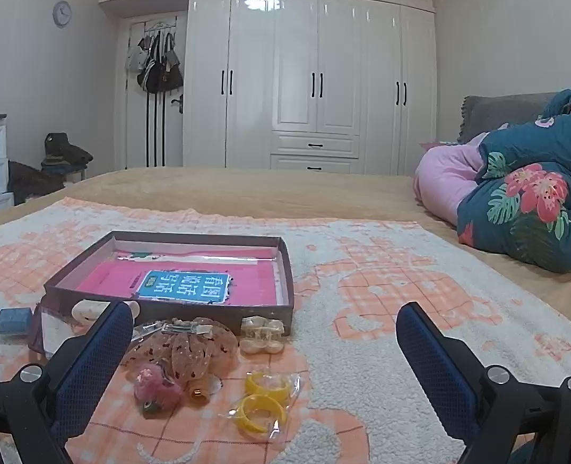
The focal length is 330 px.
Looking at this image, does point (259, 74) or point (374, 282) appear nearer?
point (374, 282)

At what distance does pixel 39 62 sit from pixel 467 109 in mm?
3231

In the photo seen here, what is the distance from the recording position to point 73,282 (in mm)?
380

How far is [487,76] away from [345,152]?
143.1 cm

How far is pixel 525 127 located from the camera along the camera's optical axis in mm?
637

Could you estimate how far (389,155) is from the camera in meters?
2.850

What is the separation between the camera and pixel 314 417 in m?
0.224

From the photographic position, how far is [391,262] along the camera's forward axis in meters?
0.550

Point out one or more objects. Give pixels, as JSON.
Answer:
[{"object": "yellow rings", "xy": [265, 400]}]

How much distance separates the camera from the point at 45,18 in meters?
1.610

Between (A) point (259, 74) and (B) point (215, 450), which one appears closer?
(B) point (215, 450)

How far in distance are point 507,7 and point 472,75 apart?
705 millimetres

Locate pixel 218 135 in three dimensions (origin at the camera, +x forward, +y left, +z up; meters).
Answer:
(2.755, 0.589, 0.855)

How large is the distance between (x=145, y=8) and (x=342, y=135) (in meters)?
2.480

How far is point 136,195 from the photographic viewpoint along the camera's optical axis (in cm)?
101.4

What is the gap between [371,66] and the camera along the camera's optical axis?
2619mm

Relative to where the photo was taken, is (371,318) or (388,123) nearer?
(371,318)

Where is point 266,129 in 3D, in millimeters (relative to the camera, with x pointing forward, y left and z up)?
(2761, 160, 899)
